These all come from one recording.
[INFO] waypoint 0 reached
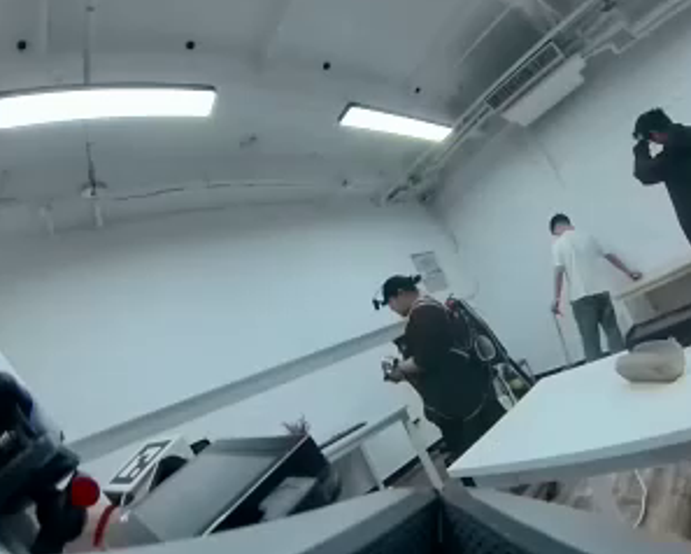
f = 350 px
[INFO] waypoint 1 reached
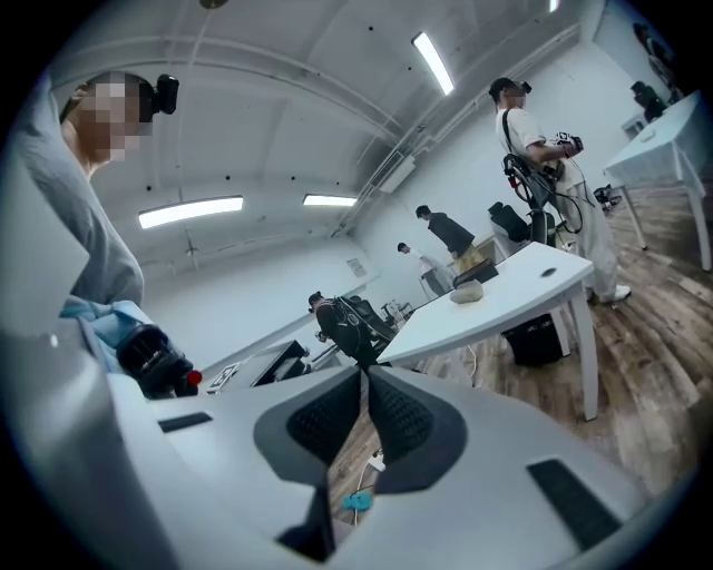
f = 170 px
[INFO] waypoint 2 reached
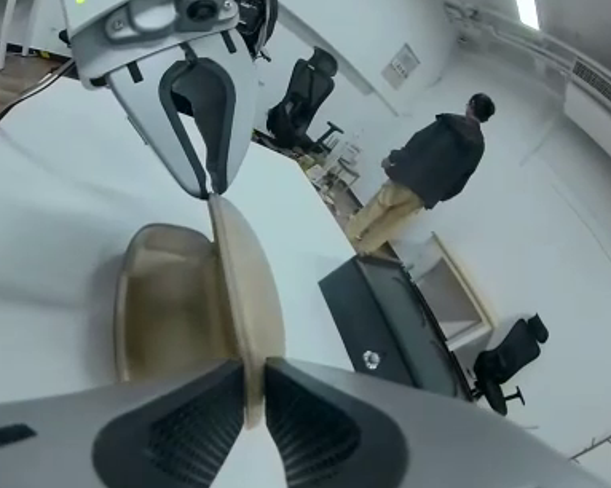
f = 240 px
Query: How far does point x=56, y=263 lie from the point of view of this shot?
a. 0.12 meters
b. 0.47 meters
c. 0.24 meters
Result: a.
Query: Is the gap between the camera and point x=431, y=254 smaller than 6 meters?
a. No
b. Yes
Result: b.
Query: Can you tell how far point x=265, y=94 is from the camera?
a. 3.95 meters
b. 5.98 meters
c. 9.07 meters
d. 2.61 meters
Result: d.
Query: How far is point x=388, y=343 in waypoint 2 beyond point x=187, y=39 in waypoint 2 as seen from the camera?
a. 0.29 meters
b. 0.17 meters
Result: b.
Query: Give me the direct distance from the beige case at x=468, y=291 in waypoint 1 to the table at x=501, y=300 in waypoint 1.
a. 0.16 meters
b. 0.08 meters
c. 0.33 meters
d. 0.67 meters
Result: a.
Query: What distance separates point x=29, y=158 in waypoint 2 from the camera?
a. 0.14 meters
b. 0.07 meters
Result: a.
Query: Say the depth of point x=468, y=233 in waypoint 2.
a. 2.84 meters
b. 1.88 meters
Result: a.
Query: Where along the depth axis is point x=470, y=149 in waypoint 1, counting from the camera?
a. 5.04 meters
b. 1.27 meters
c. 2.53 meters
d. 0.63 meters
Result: c.
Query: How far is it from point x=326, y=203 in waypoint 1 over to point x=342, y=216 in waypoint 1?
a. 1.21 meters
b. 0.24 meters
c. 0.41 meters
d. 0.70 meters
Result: a.
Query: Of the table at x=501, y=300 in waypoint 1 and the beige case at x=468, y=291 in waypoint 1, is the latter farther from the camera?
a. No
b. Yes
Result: b.
